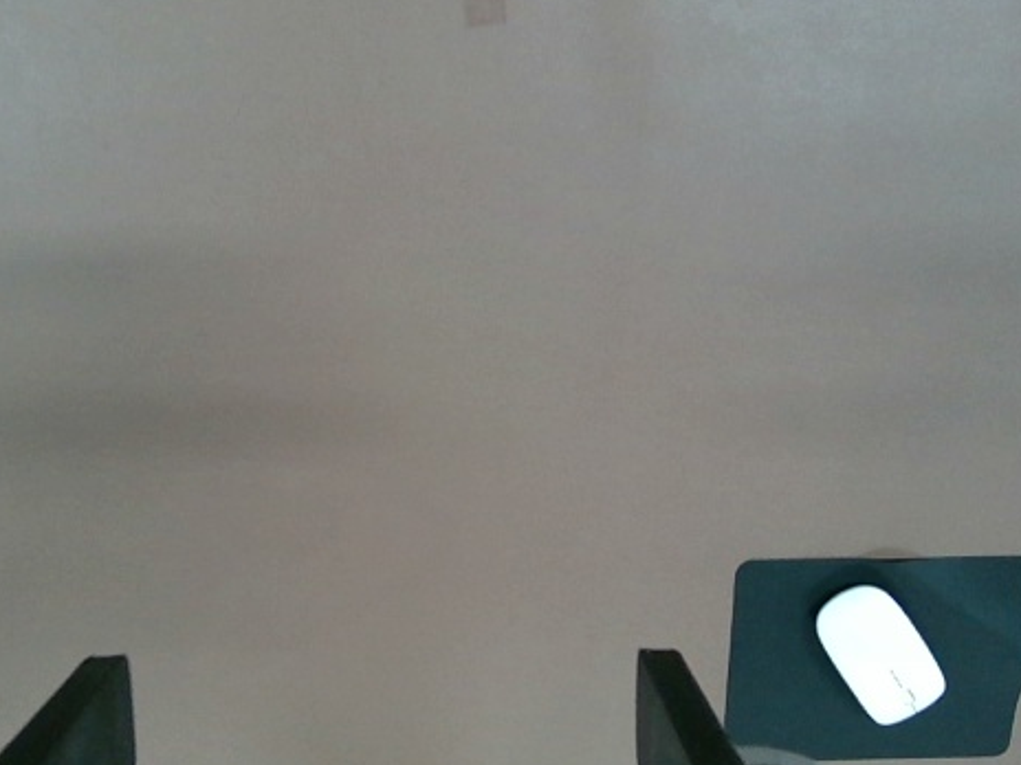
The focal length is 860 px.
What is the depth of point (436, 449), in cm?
54.9
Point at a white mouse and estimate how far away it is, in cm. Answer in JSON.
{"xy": [881, 656], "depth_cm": 56.4}
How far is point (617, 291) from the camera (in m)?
0.52
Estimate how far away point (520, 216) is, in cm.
51.2
